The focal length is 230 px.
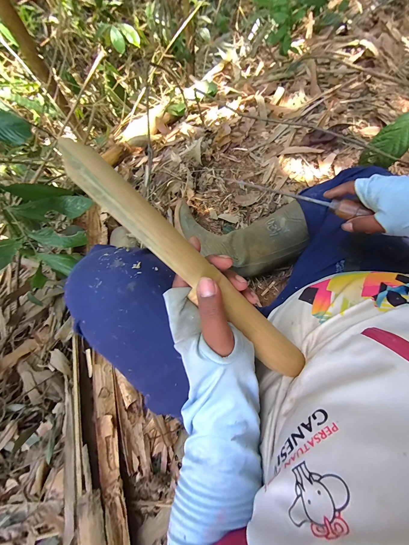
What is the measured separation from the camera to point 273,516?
0.517ft

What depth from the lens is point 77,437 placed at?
51.6 cm

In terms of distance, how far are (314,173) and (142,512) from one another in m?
0.97

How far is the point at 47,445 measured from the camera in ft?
1.77

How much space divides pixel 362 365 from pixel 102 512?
0.60m

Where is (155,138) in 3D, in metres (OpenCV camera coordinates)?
(-0.214, -0.584, 1.015)

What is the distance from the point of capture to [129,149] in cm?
104.1

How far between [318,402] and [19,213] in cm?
71.8

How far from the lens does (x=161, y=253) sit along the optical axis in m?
0.20

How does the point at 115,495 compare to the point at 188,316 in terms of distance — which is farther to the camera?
the point at 115,495

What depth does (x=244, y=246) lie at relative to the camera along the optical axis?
0.59m

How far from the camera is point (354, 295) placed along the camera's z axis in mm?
261

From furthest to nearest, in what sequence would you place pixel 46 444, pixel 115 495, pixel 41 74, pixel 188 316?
pixel 41 74 → pixel 46 444 → pixel 115 495 → pixel 188 316

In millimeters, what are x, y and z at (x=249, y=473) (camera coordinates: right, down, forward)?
(46, 204, 238)

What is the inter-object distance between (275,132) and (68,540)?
1261 millimetres

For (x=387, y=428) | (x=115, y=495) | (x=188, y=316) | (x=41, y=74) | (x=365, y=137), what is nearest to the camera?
(x=387, y=428)

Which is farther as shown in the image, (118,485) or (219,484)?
(118,485)

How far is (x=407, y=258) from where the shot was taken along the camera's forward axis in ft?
1.43

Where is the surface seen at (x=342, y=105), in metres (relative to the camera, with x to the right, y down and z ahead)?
(0.484, -0.589, 0.820)

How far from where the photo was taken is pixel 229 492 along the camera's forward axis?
226 millimetres

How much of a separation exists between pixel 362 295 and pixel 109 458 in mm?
601

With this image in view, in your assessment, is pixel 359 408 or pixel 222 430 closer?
pixel 359 408

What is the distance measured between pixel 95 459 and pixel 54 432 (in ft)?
0.41
